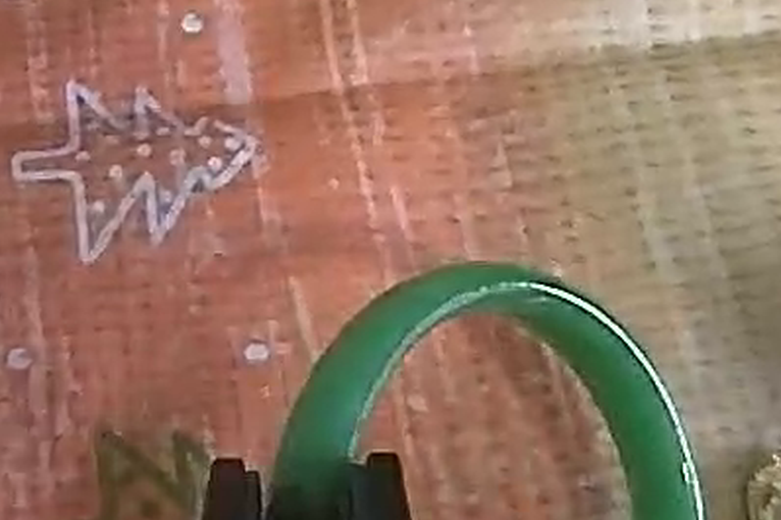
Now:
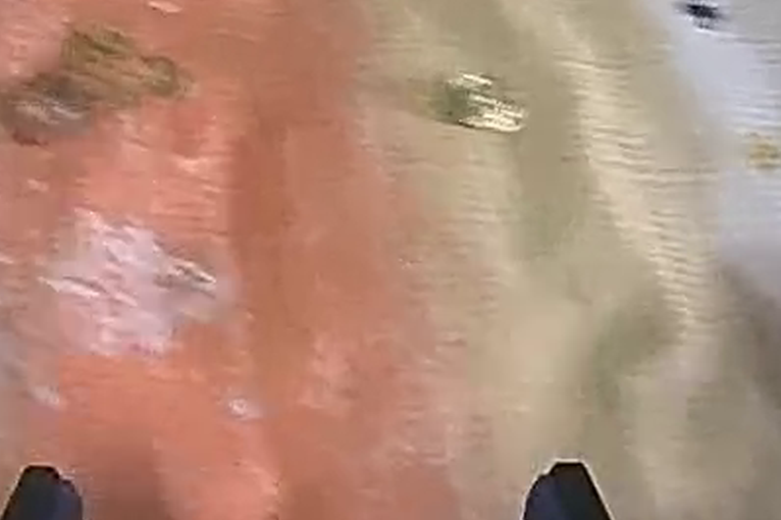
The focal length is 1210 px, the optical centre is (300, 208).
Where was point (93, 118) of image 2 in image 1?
out of view
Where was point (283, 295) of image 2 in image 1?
out of view
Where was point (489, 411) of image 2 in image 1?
out of view
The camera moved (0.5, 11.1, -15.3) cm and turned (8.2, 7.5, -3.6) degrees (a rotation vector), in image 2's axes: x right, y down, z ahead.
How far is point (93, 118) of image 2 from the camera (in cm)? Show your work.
Match in image 1: out of view, so can't triangulate
Depth by eye ≈ 31.3 cm
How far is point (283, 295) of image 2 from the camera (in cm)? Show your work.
Match in image 1: out of view, so can't triangulate
Depth by eye ≈ 29.2 cm
